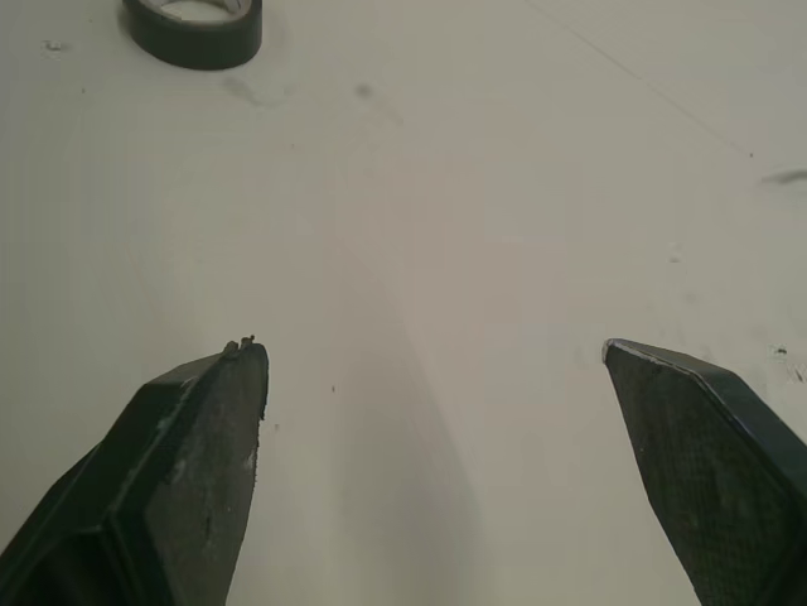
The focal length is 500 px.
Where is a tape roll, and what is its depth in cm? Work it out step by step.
Position in the image: (196, 29)
Edge pixels: (133, 35), (260, 35)
Size in the image = 260 - 133 = 127 px
Real size ≈ 4.9 cm
Depth = focal length · real size / size in the image = 500 · 4.9 / 127 = 19.3 cm
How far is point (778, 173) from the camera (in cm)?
27.6
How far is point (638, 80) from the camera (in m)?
0.288
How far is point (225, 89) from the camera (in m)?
0.200
